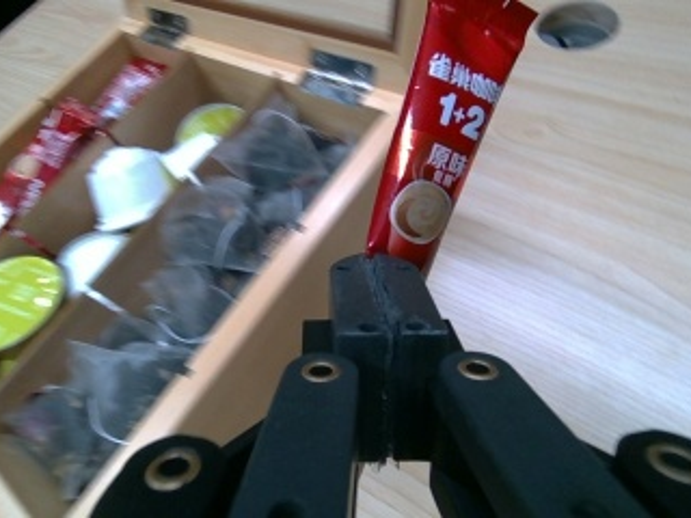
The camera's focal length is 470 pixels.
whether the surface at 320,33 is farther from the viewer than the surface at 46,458 yes
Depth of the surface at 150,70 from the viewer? 11.8 inches
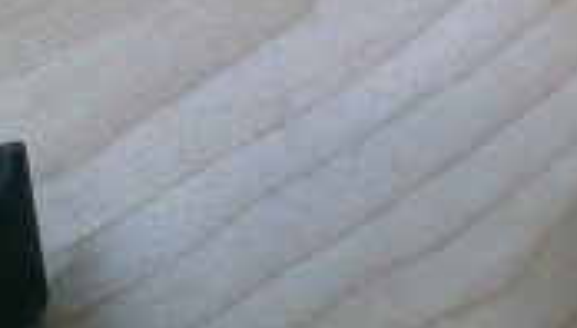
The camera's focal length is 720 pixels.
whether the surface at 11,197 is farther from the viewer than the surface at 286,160 no
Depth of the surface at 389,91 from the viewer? 4.4 inches
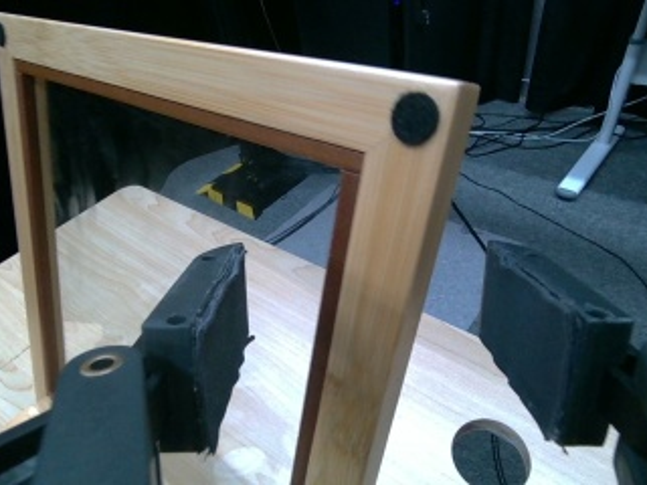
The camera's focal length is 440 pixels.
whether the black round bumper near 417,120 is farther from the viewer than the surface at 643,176 no
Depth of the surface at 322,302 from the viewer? 4.6 inches
